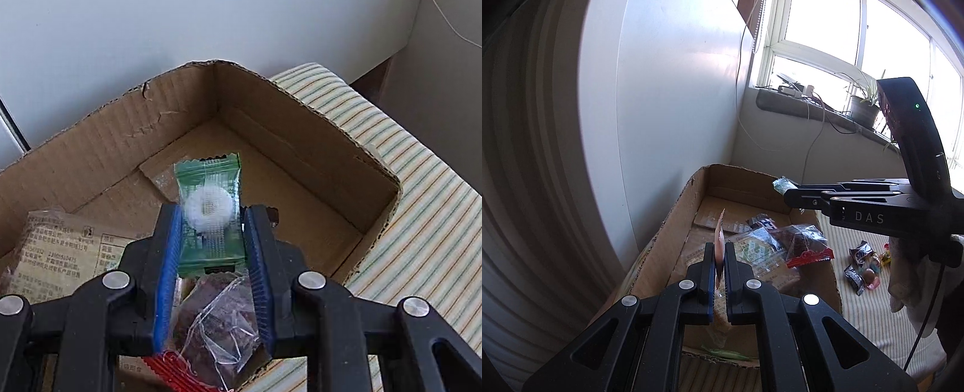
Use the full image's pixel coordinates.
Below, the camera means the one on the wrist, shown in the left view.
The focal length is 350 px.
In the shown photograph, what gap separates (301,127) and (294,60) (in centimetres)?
18.5

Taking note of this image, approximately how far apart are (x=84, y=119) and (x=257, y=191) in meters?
0.13

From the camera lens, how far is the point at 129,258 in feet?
0.30

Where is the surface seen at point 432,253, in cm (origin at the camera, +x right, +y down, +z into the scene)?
(13.5, 4.6, 21.9)

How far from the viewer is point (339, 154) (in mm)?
205

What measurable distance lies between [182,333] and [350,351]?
91 millimetres

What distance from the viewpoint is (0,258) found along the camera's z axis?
0.660ft

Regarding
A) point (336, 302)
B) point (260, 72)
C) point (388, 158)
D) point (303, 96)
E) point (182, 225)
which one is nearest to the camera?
point (336, 302)

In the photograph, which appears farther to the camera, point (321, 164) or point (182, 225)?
point (321, 164)

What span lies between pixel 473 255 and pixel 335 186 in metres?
0.12

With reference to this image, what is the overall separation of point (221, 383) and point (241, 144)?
0.18 m

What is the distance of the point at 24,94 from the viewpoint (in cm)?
19.1

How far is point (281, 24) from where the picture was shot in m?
0.31

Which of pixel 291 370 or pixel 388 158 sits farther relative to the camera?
pixel 388 158

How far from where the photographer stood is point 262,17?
0.29 metres

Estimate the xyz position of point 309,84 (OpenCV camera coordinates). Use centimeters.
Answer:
(6.5, -10.1, 30.5)

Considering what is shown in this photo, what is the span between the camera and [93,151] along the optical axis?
0.21 meters

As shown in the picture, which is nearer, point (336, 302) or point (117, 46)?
point (336, 302)

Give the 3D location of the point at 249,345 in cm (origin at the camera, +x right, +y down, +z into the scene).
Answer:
(0.4, 6.1, 13.2)

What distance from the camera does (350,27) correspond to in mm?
394

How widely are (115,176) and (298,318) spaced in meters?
0.20

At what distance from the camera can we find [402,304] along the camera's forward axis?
2.97 inches

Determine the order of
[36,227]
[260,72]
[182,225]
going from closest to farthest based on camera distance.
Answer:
1. [182,225]
2. [36,227]
3. [260,72]
